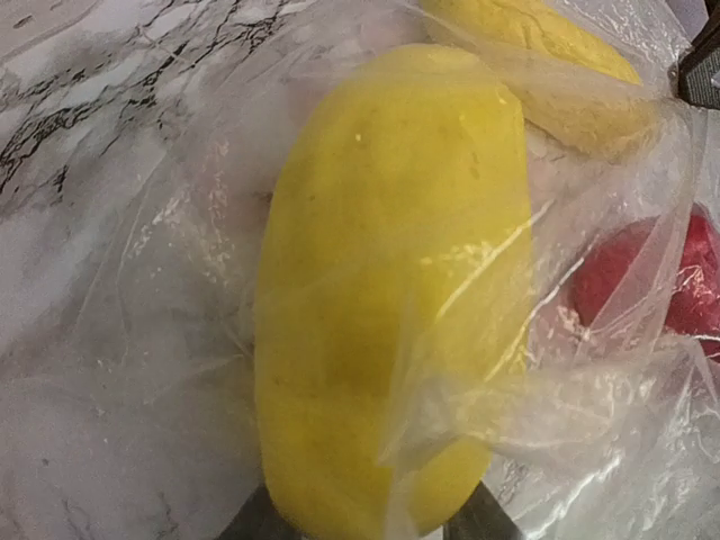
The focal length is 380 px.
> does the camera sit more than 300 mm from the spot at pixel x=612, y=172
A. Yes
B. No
B.
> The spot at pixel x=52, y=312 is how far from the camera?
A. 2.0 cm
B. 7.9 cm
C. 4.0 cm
B.
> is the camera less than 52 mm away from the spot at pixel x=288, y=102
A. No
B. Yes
A.
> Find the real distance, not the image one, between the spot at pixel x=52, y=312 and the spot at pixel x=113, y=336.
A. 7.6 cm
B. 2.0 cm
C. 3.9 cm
B.
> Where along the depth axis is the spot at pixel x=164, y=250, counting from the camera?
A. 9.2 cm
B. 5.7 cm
A.
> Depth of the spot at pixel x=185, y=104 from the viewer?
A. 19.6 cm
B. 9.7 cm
B.
